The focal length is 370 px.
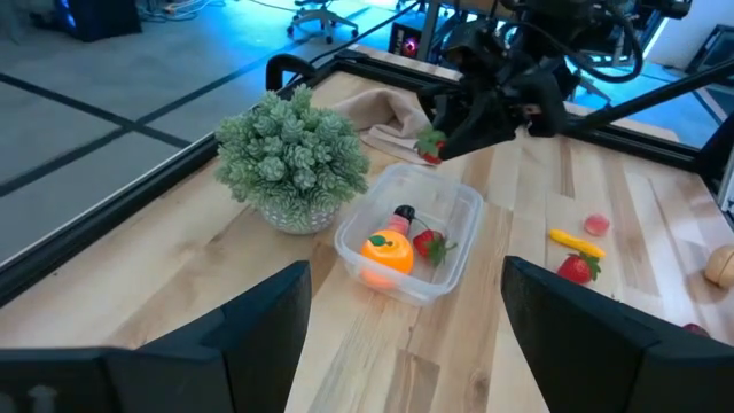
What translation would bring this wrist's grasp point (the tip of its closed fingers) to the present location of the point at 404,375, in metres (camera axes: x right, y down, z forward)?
(0.018, 0.121, 0.205)

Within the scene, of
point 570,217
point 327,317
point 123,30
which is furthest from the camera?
point 123,30

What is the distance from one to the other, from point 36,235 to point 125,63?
178.0 centimetres

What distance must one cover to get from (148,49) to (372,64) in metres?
2.878

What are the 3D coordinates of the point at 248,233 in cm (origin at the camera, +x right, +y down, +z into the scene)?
(-13.5, 2.6, 41.1)

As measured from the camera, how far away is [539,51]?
1.299ft

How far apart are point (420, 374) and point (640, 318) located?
0.278 metres

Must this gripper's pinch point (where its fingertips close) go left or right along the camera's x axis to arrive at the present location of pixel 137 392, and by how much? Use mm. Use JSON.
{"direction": "left", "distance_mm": 35}

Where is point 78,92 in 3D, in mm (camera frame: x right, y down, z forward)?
(-1823, -737, 2294)

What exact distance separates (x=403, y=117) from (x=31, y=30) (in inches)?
147.17

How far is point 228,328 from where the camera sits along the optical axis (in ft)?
0.213

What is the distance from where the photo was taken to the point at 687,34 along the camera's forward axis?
345.8 cm

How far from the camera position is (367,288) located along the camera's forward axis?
1.241ft

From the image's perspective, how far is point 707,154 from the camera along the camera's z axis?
655 mm

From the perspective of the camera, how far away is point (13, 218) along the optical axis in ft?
4.862

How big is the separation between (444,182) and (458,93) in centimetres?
10.8

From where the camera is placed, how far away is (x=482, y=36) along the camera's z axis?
0.367m

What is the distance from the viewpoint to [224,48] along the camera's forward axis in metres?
3.107

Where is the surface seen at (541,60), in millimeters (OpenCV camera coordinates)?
(185, -162, 399)

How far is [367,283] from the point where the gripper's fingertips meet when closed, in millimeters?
275

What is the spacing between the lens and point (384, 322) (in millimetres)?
351

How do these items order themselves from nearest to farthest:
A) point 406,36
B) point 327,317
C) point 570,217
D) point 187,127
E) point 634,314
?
point 634,314
point 327,317
point 570,217
point 187,127
point 406,36

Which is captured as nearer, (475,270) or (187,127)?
(475,270)

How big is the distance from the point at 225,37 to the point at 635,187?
355.6 centimetres

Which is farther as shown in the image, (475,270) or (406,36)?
(406,36)

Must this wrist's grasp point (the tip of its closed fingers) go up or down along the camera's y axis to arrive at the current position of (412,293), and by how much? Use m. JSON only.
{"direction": "down", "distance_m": 0.058}
